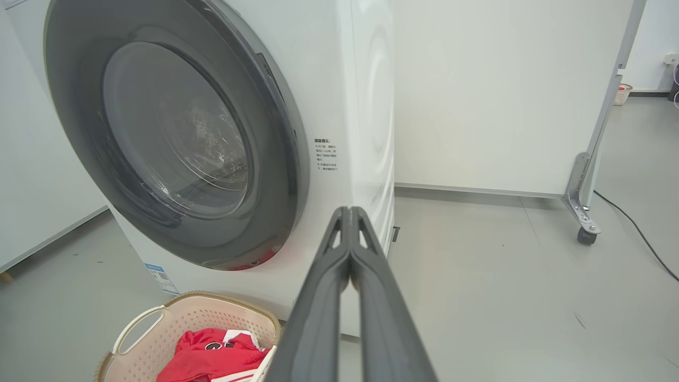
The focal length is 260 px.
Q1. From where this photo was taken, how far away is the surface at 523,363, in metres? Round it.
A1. 0.50 m

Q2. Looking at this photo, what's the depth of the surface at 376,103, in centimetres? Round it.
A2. 44 cm

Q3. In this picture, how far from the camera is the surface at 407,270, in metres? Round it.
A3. 0.75 m

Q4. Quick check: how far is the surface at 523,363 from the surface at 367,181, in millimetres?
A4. 481 mm

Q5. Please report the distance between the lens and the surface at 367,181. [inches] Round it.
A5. 17 in

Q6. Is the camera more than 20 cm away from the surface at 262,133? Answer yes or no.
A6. Yes

